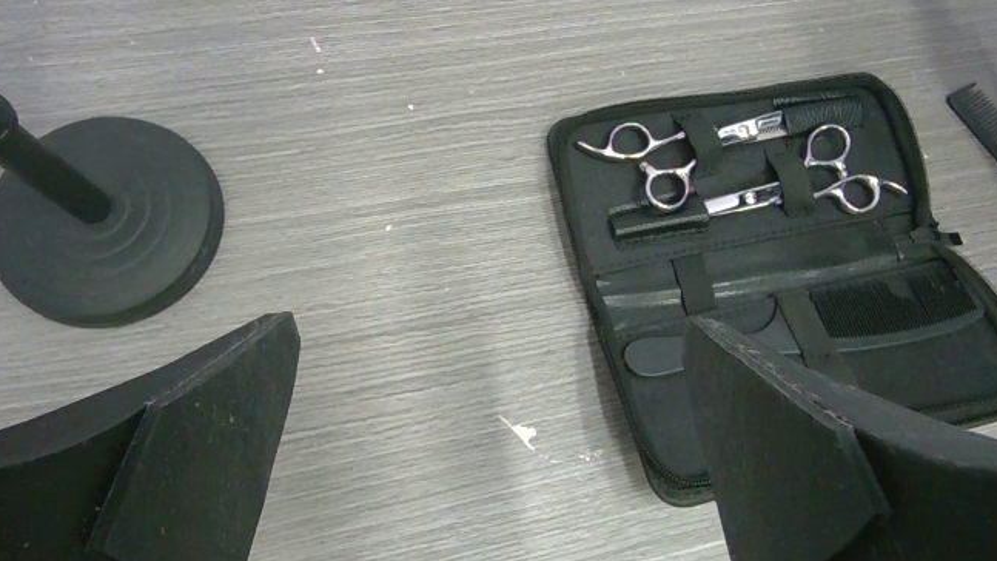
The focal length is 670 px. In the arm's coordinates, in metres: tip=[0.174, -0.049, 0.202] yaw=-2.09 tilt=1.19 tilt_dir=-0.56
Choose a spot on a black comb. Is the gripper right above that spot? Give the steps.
Black comb: pixel (974, 108)
Where the gripper would land: (450, 402)
Offset right in the image ≈ 0.330 m
Offset up in the image ≈ 0.184 m
Image right, in the arm's axes = (cos(yaw), sin(yaw)) = (cos(-2.09), sin(-2.09)) = (-0.496, -0.868)
Image up, in the arm's axes = (-sin(yaw), cos(yaw)) = (0.868, -0.496)
Move = offset right · image right + offset up · image up = 0.330 · (-0.496, -0.868) + 0.184 · (0.868, -0.496) = (-0.004, -0.378) m
New position = tip + move = (0.174, -0.049) + (-0.004, -0.378) = (0.170, -0.427) m
Distance to move = √((-0.004)² + (-0.378)²) = 0.378 m
Lined up (within 0.02 m)? 0.378 ≥ 0.02, so no
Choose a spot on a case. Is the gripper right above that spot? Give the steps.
Case: pixel (848, 288)
Where the gripper would land: (450, 402)
Offset right in the image ≈ 0.216 m
Offset up in the image ≈ 0.060 m
Image right, in the arm's axes = (cos(yaw), sin(yaw)) = (cos(-2.09), sin(-2.09)) = (-0.496, -0.868)
Image up, in the arm's axes = (-sin(yaw), cos(yaw)) = (0.868, -0.496)
Move = offset right · image right + offset up · image up = 0.216 · (-0.496, -0.868) + 0.060 · (0.868, -0.496) = (-0.055, -0.217) m
New position = tip + move = (0.174, -0.049) + (-0.055, -0.217) = (0.119, -0.266) m
Distance to move = √((-0.055)² + (-0.217)²) = 0.224 m
Lined up (within 0.02 m)? 0.224 ≥ 0.02, so no
